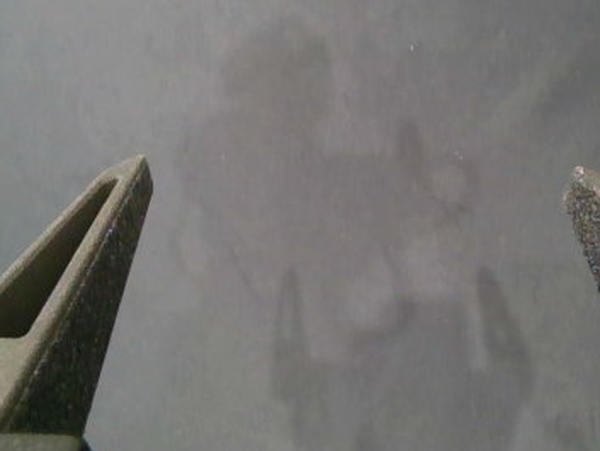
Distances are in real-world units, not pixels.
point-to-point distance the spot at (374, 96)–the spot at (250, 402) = 17.9 centimetres
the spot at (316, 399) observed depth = 29.4 centimetres
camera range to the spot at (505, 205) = 28.8 centimetres
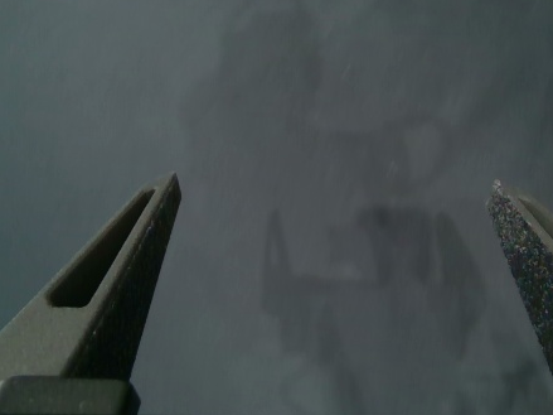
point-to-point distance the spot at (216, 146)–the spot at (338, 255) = 10.3 centimetres
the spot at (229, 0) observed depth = 25.8 centimetres
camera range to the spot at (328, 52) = 24.6 centimetres
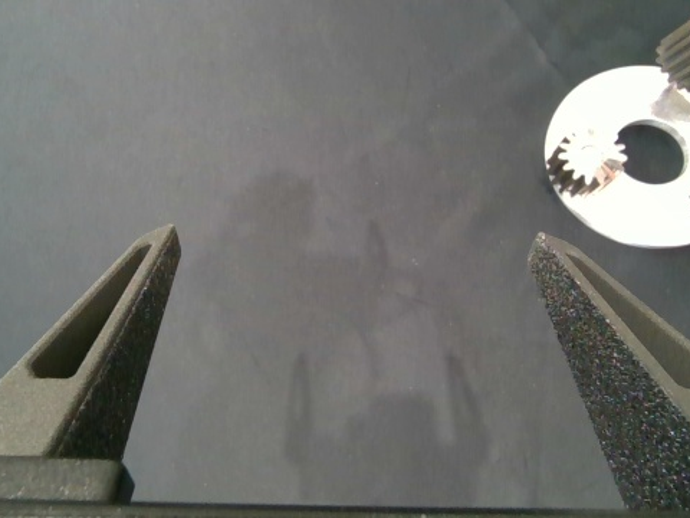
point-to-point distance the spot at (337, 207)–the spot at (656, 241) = 21.9 centimetres
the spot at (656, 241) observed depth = 32.7 centimetres
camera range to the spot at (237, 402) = 32.1 centimetres
